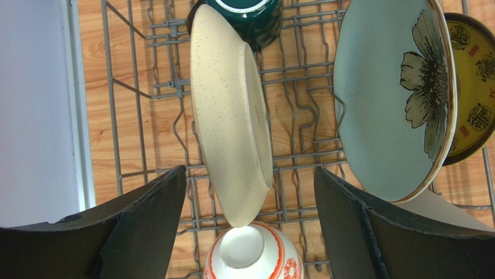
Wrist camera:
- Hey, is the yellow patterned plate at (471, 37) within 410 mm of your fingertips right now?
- Yes
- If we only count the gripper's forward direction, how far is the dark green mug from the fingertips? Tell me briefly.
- About 185 mm, forward only.
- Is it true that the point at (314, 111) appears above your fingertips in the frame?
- Yes.
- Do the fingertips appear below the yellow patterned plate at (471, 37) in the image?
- Yes.
